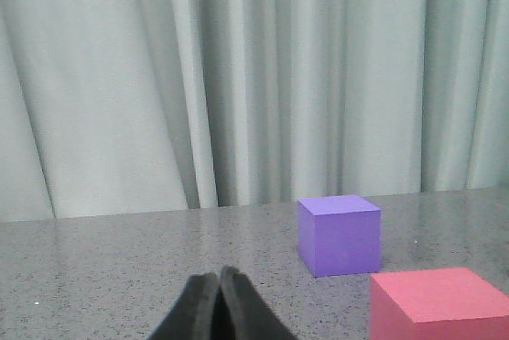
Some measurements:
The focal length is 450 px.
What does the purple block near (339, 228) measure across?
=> About 7.8 cm, judging by the image.
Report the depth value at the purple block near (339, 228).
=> 40.3 cm or so.
